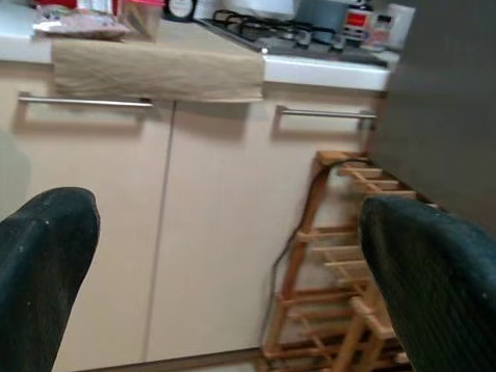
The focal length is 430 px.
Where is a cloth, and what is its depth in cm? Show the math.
Location: (192, 63)
Edges: (52, 55), (263, 64)
Apparent span = sqrt((263 - 52)**2 + (64 - 55)**2) = 211 px
True span ~ 32.8 cm
Depth = focal length * true span / apparent span = 430 * 32.8 / 211 = 66.8 cm
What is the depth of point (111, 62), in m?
0.63
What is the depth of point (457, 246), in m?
0.07
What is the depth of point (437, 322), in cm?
7.2
